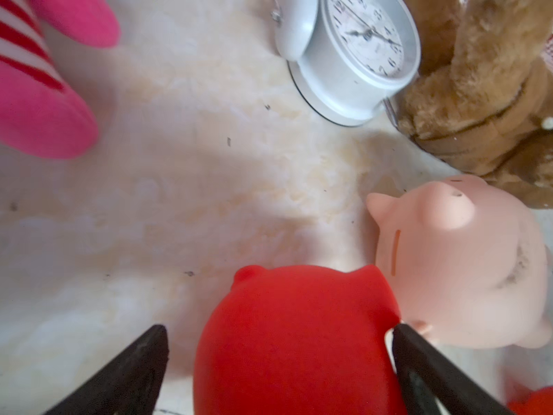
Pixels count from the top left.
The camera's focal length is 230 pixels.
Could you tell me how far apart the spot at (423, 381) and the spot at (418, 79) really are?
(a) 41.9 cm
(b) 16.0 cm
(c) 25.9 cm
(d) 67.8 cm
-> c
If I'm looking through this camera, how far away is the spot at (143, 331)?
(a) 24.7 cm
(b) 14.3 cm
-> b
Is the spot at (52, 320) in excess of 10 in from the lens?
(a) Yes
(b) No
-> b
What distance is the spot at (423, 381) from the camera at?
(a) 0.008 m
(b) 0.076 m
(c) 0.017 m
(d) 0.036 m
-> b
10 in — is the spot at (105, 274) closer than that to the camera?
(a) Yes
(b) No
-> a
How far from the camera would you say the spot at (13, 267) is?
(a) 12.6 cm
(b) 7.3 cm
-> a
